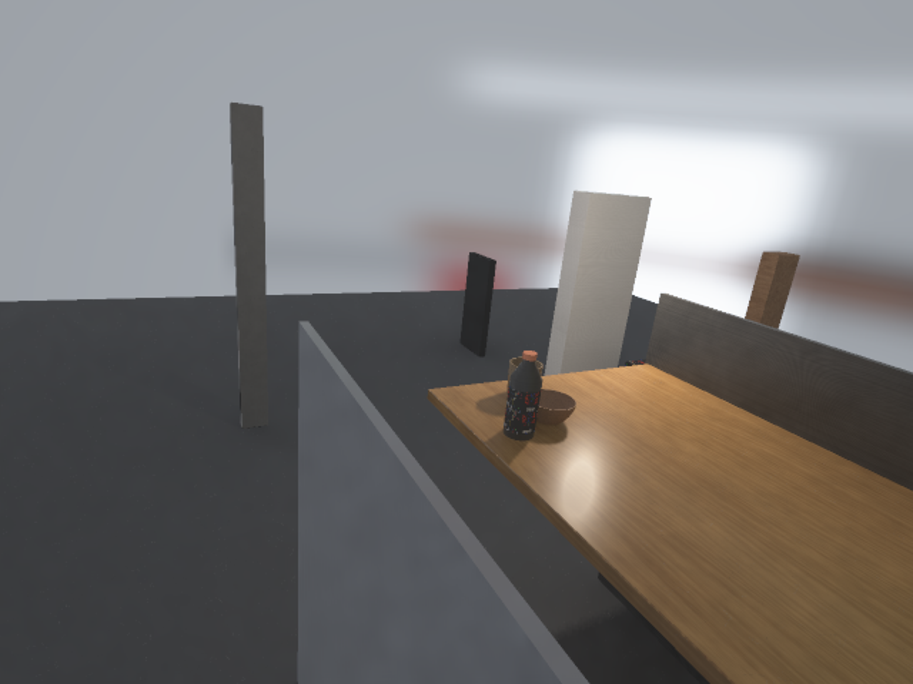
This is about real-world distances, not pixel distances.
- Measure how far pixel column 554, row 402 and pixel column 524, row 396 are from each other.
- About 0.208 m.
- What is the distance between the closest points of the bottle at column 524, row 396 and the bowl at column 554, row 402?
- About 0.021 m.
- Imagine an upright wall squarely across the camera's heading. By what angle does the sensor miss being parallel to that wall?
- About 18°.
